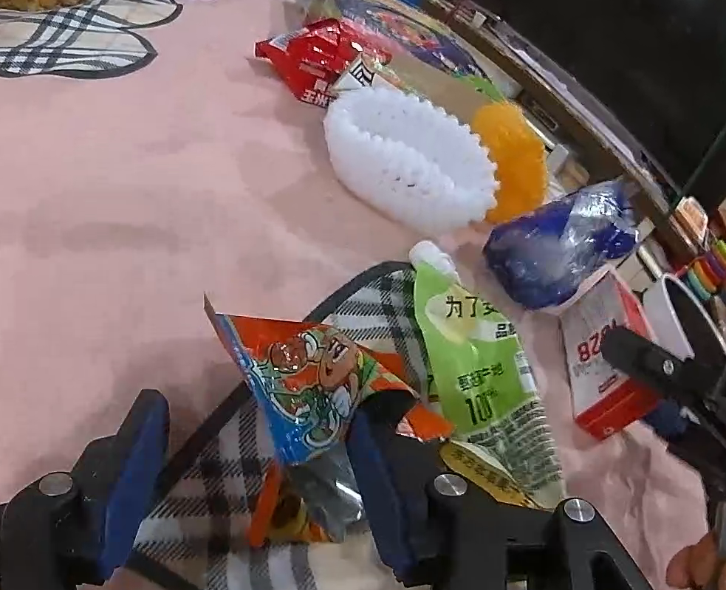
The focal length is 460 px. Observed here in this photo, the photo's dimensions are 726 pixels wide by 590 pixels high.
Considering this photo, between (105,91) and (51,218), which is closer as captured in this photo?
(51,218)

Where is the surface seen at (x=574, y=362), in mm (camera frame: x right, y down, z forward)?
(121, 38, 237)

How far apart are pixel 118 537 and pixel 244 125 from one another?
20.3 cm

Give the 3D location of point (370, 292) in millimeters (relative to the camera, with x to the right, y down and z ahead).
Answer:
(3, -1, 190)

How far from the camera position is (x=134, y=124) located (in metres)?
0.177

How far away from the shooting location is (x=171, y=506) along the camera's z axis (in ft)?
0.335

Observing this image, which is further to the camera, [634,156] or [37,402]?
[634,156]

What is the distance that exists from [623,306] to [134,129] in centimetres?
26.0

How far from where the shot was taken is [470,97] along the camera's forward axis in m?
0.342

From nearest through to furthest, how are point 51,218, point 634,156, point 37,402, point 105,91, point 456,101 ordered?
point 37,402, point 51,218, point 105,91, point 456,101, point 634,156

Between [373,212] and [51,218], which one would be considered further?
[373,212]

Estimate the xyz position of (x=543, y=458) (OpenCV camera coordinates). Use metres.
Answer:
(0.069, 0.058, 0.151)

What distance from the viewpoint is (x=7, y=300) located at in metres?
0.105

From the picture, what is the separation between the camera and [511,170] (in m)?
0.266

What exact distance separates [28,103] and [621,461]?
0.360m

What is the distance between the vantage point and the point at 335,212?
211 mm

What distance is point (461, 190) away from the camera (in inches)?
7.95

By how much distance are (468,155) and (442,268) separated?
6.0 cm

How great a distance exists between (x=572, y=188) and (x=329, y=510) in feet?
4.845

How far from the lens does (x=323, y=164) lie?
0.759ft

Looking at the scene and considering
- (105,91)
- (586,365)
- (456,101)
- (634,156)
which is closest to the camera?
(105,91)

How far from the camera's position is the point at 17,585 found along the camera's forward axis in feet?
0.137

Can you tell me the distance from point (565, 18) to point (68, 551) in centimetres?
176.2
